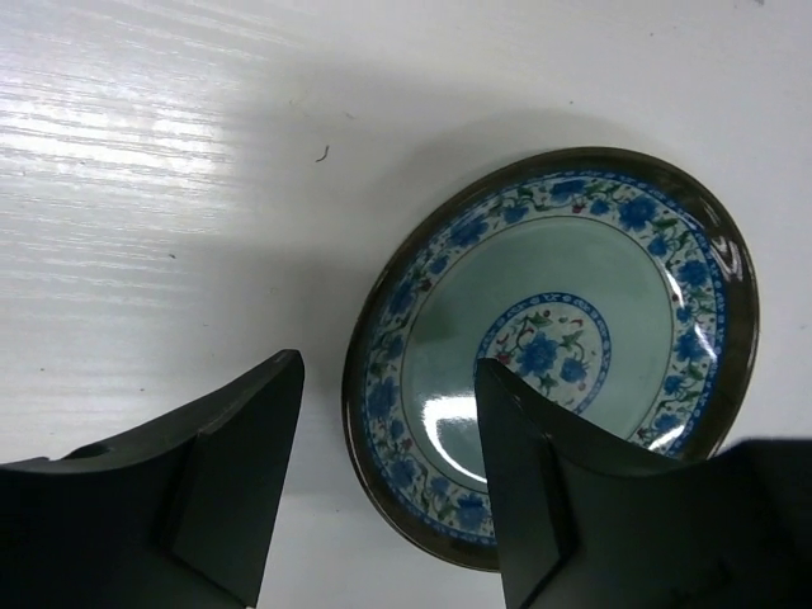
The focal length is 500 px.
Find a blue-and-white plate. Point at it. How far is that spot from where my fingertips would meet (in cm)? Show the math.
Where the fingertips would meet: pixel (385, 365), depth ~ 14.9 cm
Blue-and-white plate: pixel (588, 267), depth ~ 16.9 cm
Forward = object depth - fingertip depth = 16.9 - 14.9 = 2.0 cm
Right of the fingertips ~ 6.8 cm
Down from the fingertips ~ -3.1 cm
Total distance = sqrt(forward**2 + right**2 + down**2) = sqrt(2.0**2 + 6.8**2 + (-3.1)**2) = 7.7 cm
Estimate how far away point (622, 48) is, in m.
0.155
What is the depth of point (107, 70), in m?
0.125
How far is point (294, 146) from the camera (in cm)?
14.0
